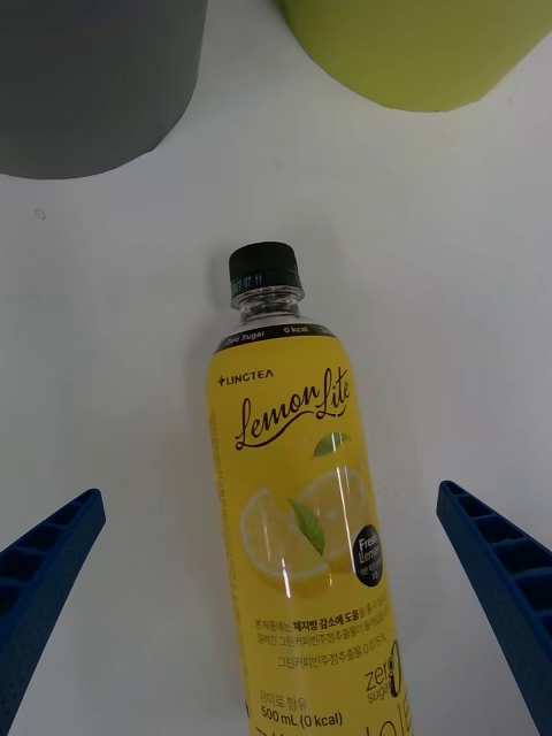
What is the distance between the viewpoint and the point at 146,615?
0.20 m

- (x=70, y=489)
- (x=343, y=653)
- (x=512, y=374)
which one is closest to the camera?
(x=343, y=653)

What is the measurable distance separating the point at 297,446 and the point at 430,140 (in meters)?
0.21

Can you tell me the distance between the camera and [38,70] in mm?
156

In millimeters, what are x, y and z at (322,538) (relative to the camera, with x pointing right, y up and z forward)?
(17, -59, 158)

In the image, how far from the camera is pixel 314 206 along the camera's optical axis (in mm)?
247

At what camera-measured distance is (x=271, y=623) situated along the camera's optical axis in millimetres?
158

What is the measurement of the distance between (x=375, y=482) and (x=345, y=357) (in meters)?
0.08

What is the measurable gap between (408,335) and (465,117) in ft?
0.48

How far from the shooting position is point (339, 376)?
17.3cm

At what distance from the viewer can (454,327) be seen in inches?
9.74

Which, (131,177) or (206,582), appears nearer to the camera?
(206,582)

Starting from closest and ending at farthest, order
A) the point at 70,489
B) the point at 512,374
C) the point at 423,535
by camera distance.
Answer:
the point at 70,489
the point at 423,535
the point at 512,374

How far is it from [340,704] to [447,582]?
3.78 inches

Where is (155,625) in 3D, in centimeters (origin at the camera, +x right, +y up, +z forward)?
(-5.3, -11.3, 20.0)

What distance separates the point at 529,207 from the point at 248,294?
0.642 feet

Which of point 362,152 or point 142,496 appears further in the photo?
point 362,152

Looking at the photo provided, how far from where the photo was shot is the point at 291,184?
247 millimetres

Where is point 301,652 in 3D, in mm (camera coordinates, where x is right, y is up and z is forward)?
(9, -97, 154)

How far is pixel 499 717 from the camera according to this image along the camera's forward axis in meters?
0.22

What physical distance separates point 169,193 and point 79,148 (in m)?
0.05

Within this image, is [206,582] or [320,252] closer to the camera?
[206,582]

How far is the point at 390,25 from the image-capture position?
214 millimetres
